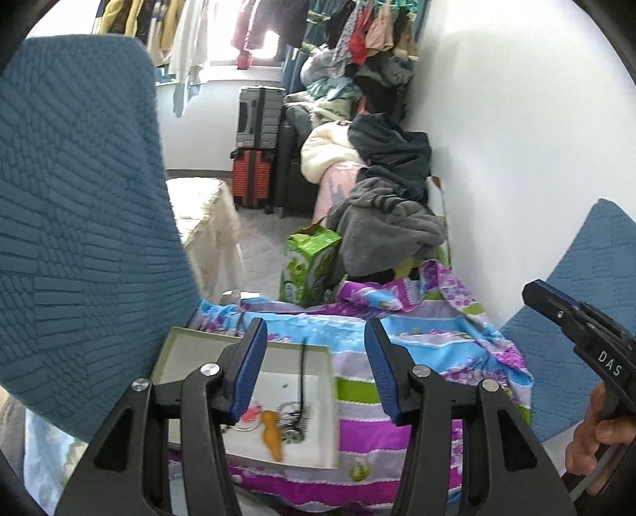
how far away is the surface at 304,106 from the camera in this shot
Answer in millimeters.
1256

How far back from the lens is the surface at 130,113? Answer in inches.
7.2

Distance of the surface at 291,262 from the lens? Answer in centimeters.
86.3

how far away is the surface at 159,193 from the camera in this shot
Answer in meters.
0.284

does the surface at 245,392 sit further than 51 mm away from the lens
Yes

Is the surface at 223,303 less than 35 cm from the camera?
No

